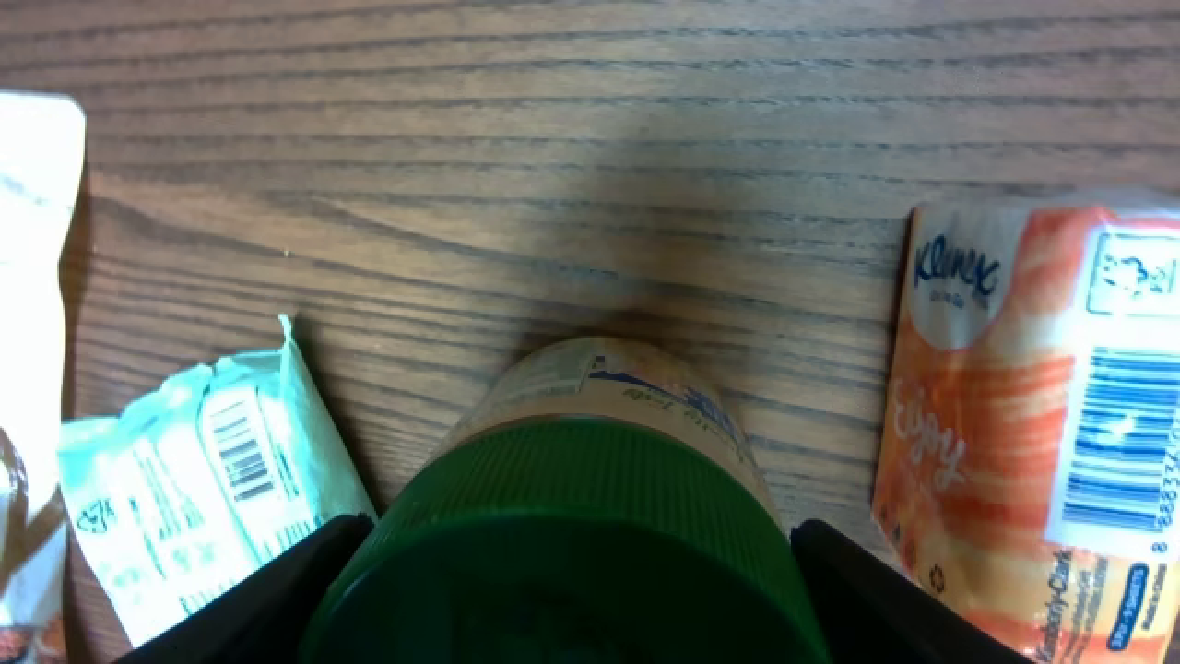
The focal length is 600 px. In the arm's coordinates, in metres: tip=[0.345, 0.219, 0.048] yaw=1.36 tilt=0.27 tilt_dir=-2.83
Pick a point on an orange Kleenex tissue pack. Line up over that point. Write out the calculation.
Orange Kleenex tissue pack: pixel (1026, 495)
Where the gripper would land: (616, 427)
Offset right in the picture ≈ 0.065 m
Offset up in the picture ≈ 0.012 m (measured in the arm's xy plane; from this camera angle, the point appears below the landing spot)
Picture right, in the arm's axes = (cos(yaw), sin(yaw)) = (cos(1.36), sin(1.36)) = (0.209, 0.978)
Picture up, in the arm's axes = (-sin(yaw), cos(yaw)) = (-0.978, 0.209)
Move = offset right * picture right + offset up * picture up = 0.065 * (0.209, 0.978) + 0.012 * (-0.978, 0.209) = (0.002, 0.066) m
New position = tip + move = (0.345, 0.219) + (0.002, 0.066) = (0.347, 0.285) m
Distance to move = sqrt(0.002^2 + 0.066^2) = 0.066 m
Lined up to begin with (within 0.02 m)? 0.066 >= 0.02, so no
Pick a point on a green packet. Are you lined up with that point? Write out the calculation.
Green packet: pixel (207, 476)
Where the gripper would land: (616, 427)
Offset right in the picture ≈ -0.101 m
Offset up in the picture ≈ -0.012 m
Picture right, in the arm's axes = (cos(yaw), sin(yaw)) = (cos(1.36), sin(1.36)) = (0.209, 0.978)
Picture up, in the arm's axes = (-sin(yaw), cos(yaw)) = (-0.978, 0.209)
Move = offset right * picture right + offset up * picture up = -0.101 * (0.209, 0.978) + (-0.012) * (-0.978, 0.209) = (-0.009, -0.101) m
New position = tip + move = (0.345, 0.219) + (-0.009, -0.101) = (0.336, 0.118) m
Distance to move = sqrt((-0.009)^2 + (-0.101)^2) = 0.101 m
Lined up (within 0.02 m)? 0.101 >= 0.02, so no
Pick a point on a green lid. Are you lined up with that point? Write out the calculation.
Green lid: pixel (572, 545)
Where the gripper would land: (616, 427)
Offset right in the picture ≈ 0.003 m
Offset up in the picture ≈ 0.019 m (measured in the arm's xy plane; from this camera angle, the point appears below the landing spot)
Picture right, in the arm's axes = (cos(yaw), sin(yaw)) = (cos(1.36), sin(1.36)) = (0.209, 0.978)
Picture up, in the arm's axes = (-sin(yaw), cos(yaw)) = (-0.978, 0.209)
Move = offset right * picture right + offset up * picture up = 0.003 * (0.209, 0.978) + 0.019 * (-0.978, 0.209) = (-0.018, 0.007) m
New position = tip + move = (0.345, 0.219) + (-0.018, 0.007) = (0.327, 0.226) m
Distance to move = sqrt((-0.018)^2 + 0.007^2) = 0.019 m
Lined up (within 0.02 m)? 0.019 < 0.02, so yes
